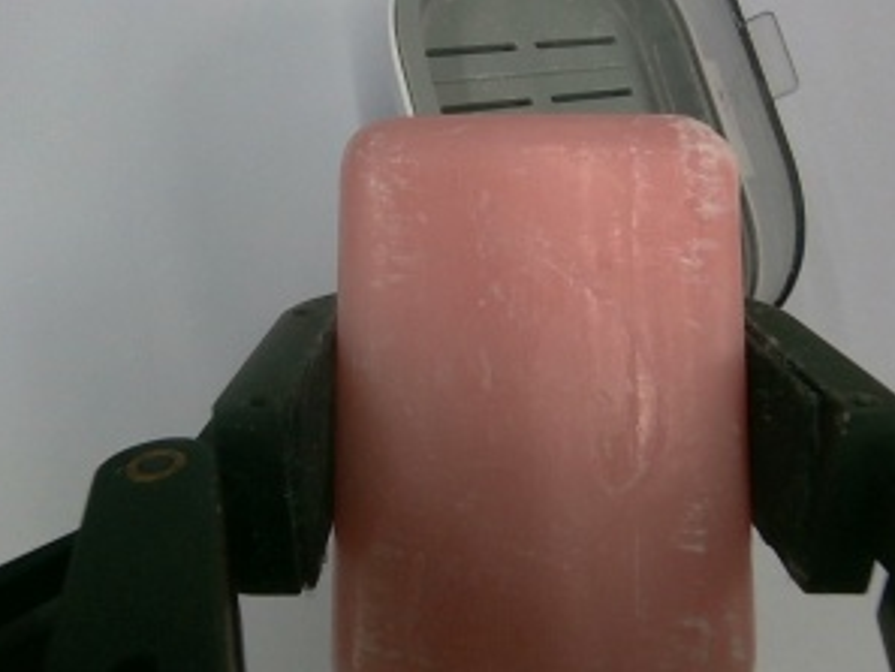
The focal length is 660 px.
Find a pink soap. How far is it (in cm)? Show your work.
Pixel: (543, 483)
Edges: (339, 393), (742, 393)
Apparent size = 742 - 339 = 403 px
Actual size ~ 5.1 cm
Distance = focal length * actual size / apparent size = 660 * 5.1 / 403 = 8.4 cm
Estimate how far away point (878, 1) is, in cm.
22.3
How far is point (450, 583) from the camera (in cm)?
7.9
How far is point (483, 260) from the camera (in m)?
0.081
